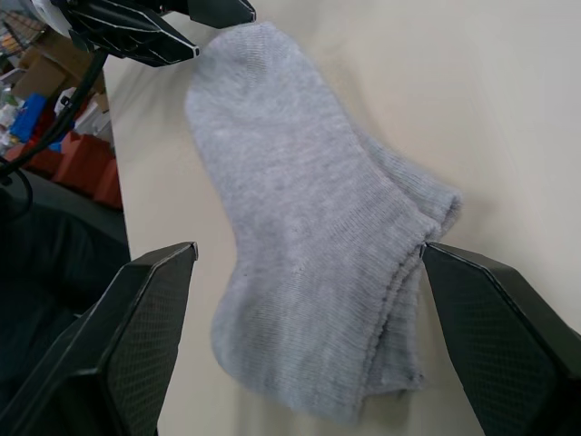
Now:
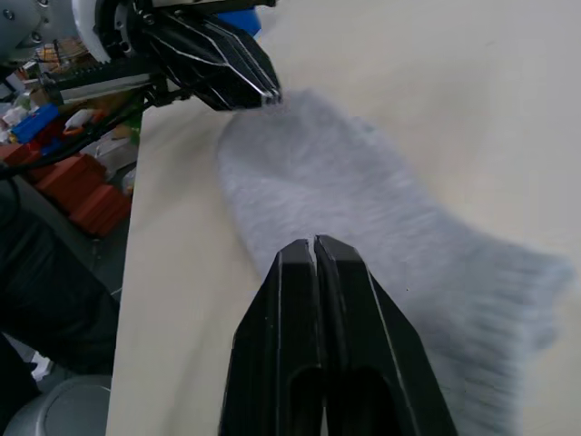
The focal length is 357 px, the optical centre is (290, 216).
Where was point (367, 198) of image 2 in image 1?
[291, 147]
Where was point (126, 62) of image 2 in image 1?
moved
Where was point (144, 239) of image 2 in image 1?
[139, 220]
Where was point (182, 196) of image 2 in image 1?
[159, 173]
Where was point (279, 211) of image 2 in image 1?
[226, 176]
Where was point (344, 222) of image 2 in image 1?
[275, 175]
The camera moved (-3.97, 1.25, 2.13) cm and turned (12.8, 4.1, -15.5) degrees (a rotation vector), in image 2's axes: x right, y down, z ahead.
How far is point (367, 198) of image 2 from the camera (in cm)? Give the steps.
Match in image 1: (291, 147)
Lens distortion: small
Without the rotation = (291, 147) rotated by (-12.8, -4.1, 15.5) degrees = (273, 226)
Shift in x = 273 - 367 = -94 px
Pixels from centre = 273 - 290 = -17 px
Depth = (focal length * move right - pixels from centre * move ahead) / shift = (357 * (-3.97) - (-17) * 2.13) / (-94) = (-1417.29 - (-36.21)) / (-94) = -1381.08 / (-94) = 14.7 cm
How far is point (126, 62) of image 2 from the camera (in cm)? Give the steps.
Match in image 1: it moved, so can't triangulate
Estimated depth: about 16.3 cm
